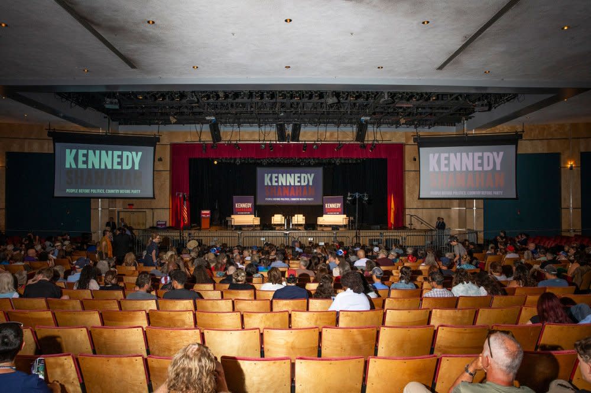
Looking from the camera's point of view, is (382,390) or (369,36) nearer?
(382,390)

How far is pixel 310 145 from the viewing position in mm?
18672

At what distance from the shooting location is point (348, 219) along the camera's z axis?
19688 mm

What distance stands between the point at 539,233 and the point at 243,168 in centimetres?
1519

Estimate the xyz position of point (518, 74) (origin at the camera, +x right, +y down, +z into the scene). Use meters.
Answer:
(5.60, -3.06, 9.52)

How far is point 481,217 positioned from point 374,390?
659 inches

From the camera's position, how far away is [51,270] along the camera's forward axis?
19.0 ft

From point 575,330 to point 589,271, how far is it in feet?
12.9

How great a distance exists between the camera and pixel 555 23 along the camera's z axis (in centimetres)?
661

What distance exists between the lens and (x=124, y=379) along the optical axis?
2867mm

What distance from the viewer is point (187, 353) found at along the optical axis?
1.98 metres

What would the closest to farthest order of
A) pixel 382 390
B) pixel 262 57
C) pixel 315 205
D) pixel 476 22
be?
1. pixel 382 390
2. pixel 476 22
3. pixel 262 57
4. pixel 315 205

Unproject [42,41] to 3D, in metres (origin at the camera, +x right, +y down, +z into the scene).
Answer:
(-4.87, -3.00, 7.32)

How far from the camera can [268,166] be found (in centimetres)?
2112

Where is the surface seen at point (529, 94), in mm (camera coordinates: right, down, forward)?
(7542, -3289, 12250)

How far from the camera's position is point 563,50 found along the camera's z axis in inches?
311

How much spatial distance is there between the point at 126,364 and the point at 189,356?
1.20 meters

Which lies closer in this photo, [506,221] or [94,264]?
[94,264]

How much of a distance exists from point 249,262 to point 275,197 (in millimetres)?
11548

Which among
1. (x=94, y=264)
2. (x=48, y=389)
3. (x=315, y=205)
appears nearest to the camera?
(x=48, y=389)

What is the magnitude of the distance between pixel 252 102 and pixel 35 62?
6.69 metres

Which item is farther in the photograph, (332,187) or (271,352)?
(332,187)

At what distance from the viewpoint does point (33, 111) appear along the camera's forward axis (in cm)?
1394
